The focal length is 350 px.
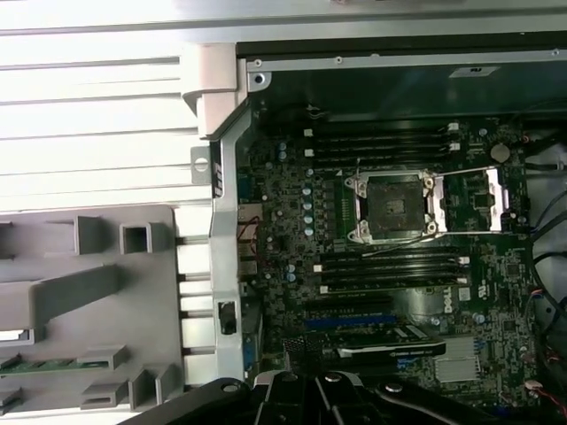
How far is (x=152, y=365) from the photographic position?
1.212 feet

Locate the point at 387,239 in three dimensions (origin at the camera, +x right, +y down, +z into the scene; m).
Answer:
(0.109, 0.024, 0.361)

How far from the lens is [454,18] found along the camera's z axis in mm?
395

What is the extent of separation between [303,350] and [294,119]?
0.811 ft

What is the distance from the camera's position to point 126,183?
38.0 cm

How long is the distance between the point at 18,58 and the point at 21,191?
146 mm

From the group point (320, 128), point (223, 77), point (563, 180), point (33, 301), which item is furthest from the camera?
point (563, 180)

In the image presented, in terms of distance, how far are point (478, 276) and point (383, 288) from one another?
0.336 feet

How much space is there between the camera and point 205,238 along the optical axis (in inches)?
15.00

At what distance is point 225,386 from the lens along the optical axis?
10.3cm

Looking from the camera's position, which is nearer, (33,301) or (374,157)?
(33,301)

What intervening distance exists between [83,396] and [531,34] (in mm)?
474

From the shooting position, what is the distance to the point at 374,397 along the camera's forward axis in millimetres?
104

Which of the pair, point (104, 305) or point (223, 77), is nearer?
point (223, 77)

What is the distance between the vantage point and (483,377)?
1.186ft

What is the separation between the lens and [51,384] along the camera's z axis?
14.41 inches

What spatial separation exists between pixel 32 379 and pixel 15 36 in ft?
1.217

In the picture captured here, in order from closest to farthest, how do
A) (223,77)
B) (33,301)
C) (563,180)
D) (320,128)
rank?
(223,77) → (33,301) → (320,128) → (563,180)

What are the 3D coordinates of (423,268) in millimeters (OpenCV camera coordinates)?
(146, 54, 360)

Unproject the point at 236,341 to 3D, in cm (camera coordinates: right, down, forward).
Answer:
(-2.7, 7.5, 20.9)

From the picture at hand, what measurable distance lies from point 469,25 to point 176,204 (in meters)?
0.387

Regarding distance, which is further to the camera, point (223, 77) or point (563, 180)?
point (563, 180)

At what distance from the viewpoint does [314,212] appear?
0.361 m
